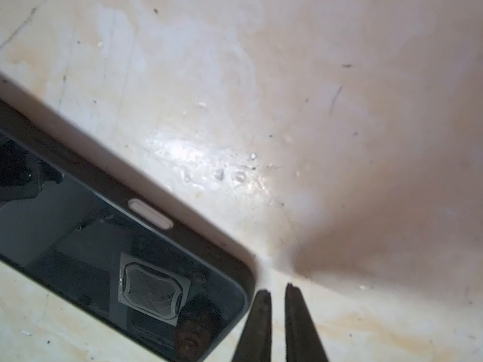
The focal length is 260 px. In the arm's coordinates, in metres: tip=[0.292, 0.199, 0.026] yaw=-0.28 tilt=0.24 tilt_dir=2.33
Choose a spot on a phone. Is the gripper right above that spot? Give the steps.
Phone: pixel (0, 181)
Going straight down, the gripper lands at: (281, 279)
Error right in the picture ≈ -0.117 m
Error up in the picture ≈ 0.037 m
Picture right, in the arm's axes = (cos(yaw), sin(yaw)) = (cos(-0.28), sin(-0.28)) = (0.961, -0.276)
Picture up, in the arm's axes = (-sin(yaw), cos(yaw)) = (0.276, 0.961)
Move = error right * picture right + error up * picture up = -0.117 * (0.961, -0.276) + 0.037 * (0.276, 0.961) = (-0.102, 0.068) m
Target = tip + move = (0.292, 0.199) + (-0.102, 0.068) = (0.190, 0.267) m
Distance to move = sqrt((-0.102)^2 + 0.068^2) = 0.123 m
Lined up (within 0.02 m)? 0.123 >= 0.02, so no
